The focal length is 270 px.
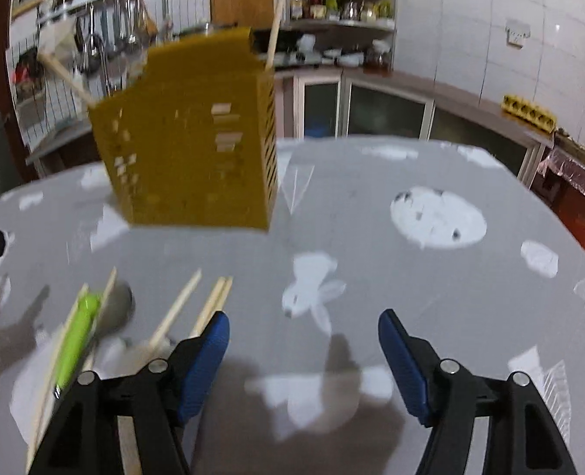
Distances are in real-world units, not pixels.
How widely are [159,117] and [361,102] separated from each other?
1.367 m

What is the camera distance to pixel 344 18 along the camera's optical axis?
127.0cm

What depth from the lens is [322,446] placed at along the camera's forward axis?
0.104 m

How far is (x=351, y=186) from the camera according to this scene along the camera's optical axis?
27.4cm

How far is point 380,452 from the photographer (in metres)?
0.098

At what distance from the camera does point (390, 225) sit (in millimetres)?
228

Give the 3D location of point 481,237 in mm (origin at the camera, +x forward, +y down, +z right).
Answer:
(215, -1, 185)

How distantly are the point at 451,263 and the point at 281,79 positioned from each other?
1.232 meters

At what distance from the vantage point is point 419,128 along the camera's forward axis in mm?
1075

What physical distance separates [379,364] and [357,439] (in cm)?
4.7

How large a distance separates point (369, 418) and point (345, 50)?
2142 mm

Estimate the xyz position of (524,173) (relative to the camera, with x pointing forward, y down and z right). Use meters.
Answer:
(0.726, -0.259, 0.900)

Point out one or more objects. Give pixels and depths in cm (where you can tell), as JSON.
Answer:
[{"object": "green-handled knife", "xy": [75, 339]}, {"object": "yellow slotted utensil holder", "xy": [197, 148], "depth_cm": 18.2}, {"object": "grey patterned table", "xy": [388, 270], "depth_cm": 19.0}]

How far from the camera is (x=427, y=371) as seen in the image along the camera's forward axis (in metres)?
0.066

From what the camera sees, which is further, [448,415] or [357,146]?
[357,146]

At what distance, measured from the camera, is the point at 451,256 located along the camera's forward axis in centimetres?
19.8

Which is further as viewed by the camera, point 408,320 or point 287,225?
point 287,225

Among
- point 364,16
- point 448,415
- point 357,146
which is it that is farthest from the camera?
point 364,16
